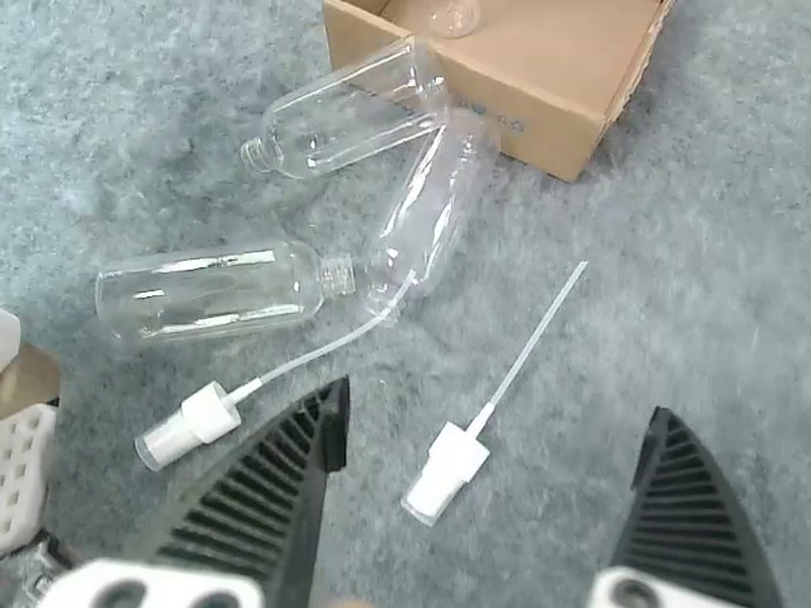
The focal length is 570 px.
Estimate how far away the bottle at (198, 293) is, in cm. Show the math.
Physical size ≈ 12.7 cm
Edges: (96, 306), (352, 274)
Size in pixels = √((352 - 96)² + (306 - 274)²) = 258 px
Depth = focal length × physical size / size in pixels = 570 × 12.7 / 258 = 28.1 cm
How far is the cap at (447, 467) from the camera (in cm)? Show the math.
Physical size ≈ 4.3 cm
Edges: (415, 515), (471, 434)
Size in pixels = √((471 - 415)² + (515 - 434)²) = 98 px
Depth = focal length × physical size / size in pixels = 570 × 4.3 / 98 = 25.0 cm
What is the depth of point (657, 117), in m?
0.315
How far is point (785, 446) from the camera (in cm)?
25.9
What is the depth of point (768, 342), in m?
0.274
